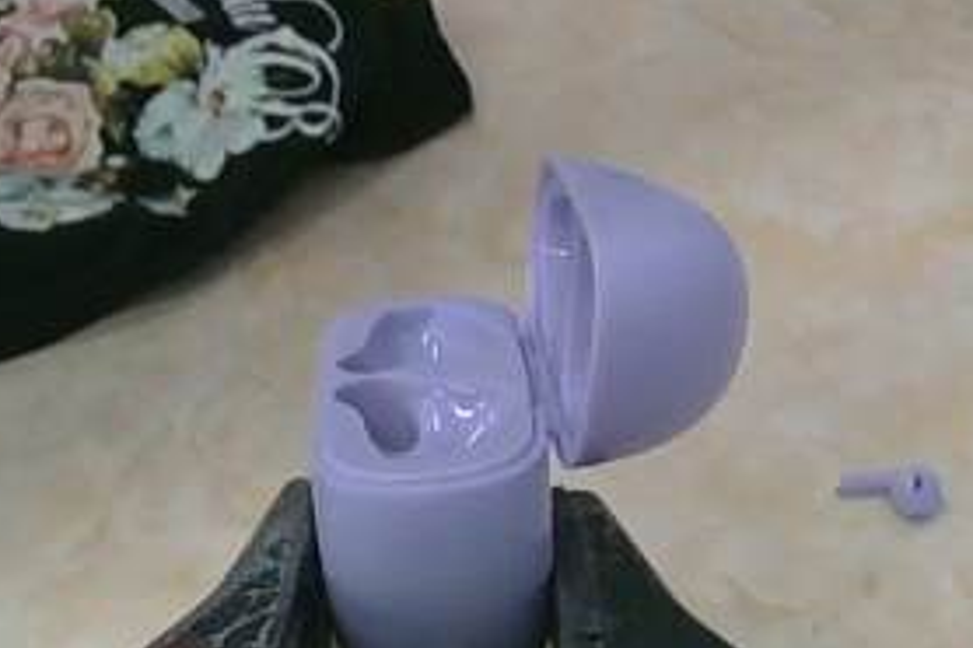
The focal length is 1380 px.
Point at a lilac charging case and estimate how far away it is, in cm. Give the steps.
Location: (446, 390)
Edge pixels: (340, 632), (649, 182)
Apparent span = √((649 - 340)² + (632 - 182)²) = 546 px
True span ≈ 4.7 cm
Depth = focal length × true span / apparent span = 1380 × 4.7 / 546 = 11.9 cm
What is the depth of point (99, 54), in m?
0.607
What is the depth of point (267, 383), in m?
0.513
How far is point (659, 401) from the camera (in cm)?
11.5
